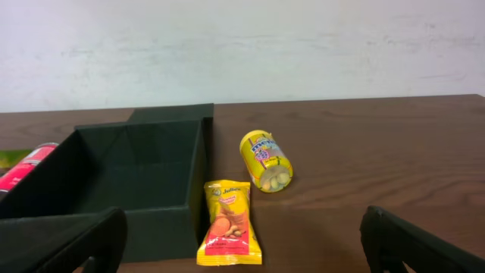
what's the in-plane offset to the yellow peanut-butter packet from the tool tip's line
(Unit: centimetres) Just the number. Positive means left and up.
Answer:
[1.1, -13.6]
distance gripper fingertips→the yellow canister? (Unit: centimetres) Just the number.
Answer:
22.0
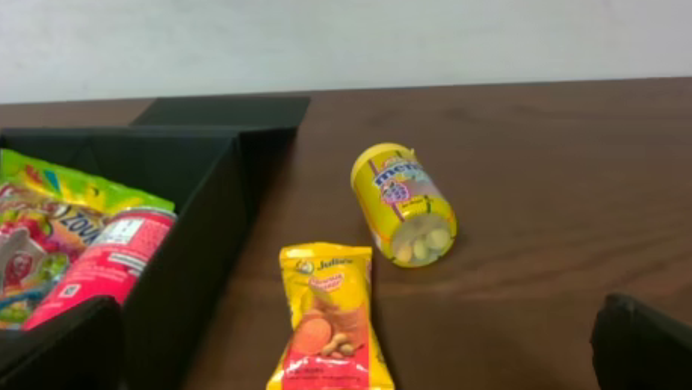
what's the in-plane offset to the yellow peanut-butter packet from the tool tip's line
(Unit: centimetres) Just the number. Use signs: + is left and up.
Answer:
[1.1, -13.6]
distance gripper fingertips→the yellow canister? (Unit: centimetres) Just the number.
Answer:
22.1
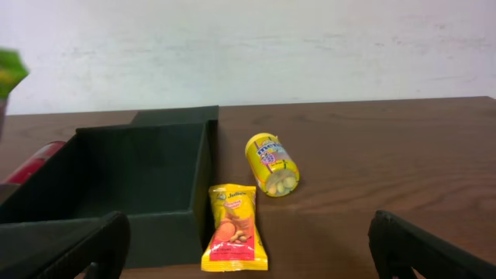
what's the in-plane offset to the yellow peanut-butter packet from the tool tip's line
(Unit: centimetres) Just the number. Positive means left and up.
Answer:
[1.1, -13.6]
distance gripper fingertips→the small red cylindrical can at <16, 175>? (Unit: centimetres) Just the number.
Answer:
35.4
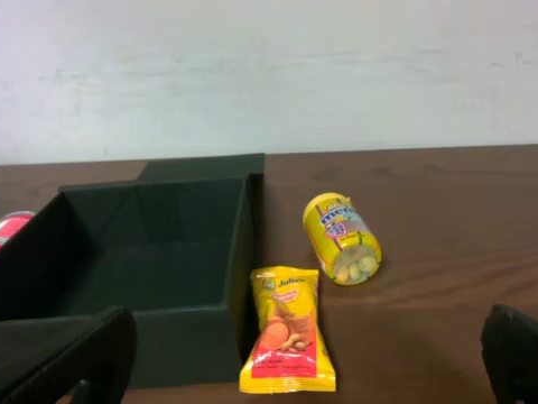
what's the in-plane offset to the yellow peanut-butter packet from the tool tip's line
(Unit: centimetres) Just the number. Positive means left and up.
Answer:
[1.1, -13.6]
distance gripper fingertips→the yellow canister? (Unit: centimetres) Just the number.
Answer:
22.0
